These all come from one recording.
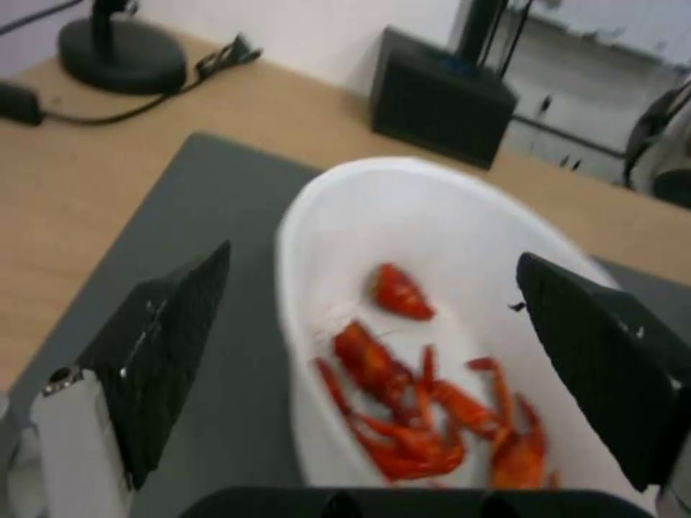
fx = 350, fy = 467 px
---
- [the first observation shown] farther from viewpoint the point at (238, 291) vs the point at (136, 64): the point at (136, 64)
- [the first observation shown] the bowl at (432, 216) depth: 11.4 inches
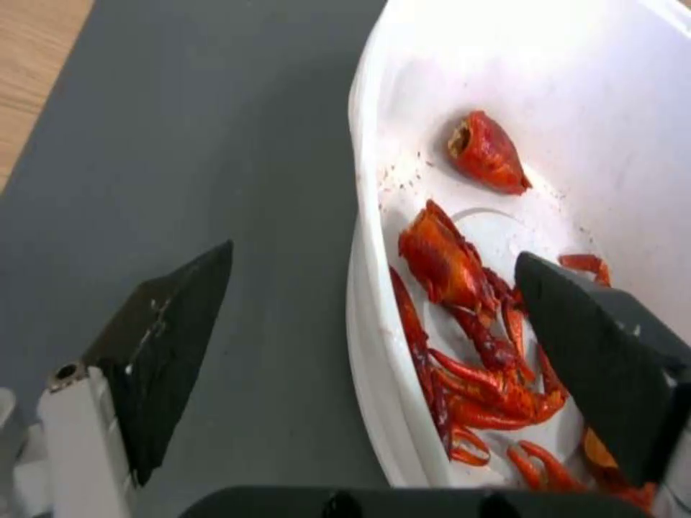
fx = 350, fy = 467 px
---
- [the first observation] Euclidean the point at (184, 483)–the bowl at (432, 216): 8.9 inches
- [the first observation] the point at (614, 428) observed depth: 3.2 inches
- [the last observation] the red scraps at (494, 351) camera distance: 6.2 inches
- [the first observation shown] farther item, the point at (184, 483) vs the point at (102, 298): the point at (102, 298)
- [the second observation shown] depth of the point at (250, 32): 9.1 inches
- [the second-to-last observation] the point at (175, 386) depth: 3.5 inches
